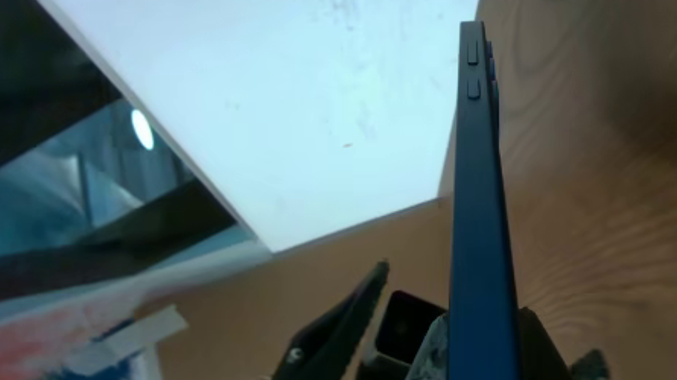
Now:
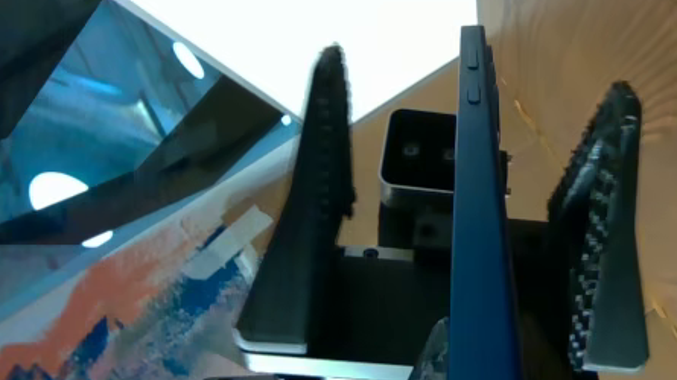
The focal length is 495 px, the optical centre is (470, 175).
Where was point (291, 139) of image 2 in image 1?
[235, 245]
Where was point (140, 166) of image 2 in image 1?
[67, 240]
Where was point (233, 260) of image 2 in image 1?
[128, 360]
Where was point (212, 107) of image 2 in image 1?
[170, 200]
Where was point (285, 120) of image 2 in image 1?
[235, 228]
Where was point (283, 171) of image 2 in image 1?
[219, 275]
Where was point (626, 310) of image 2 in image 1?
moved
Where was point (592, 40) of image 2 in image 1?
[537, 233]
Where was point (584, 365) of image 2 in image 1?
out of view
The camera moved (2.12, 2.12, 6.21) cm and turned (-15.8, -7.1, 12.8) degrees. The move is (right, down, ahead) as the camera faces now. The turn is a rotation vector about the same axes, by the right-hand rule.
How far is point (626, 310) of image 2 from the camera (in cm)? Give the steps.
In image 1: it moved, so can't triangulate
Depth by eye ≈ 12.9 cm
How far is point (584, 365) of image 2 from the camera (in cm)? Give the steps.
In image 1: out of view, so can't triangulate
Depth by eye ≈ 13.2 cm
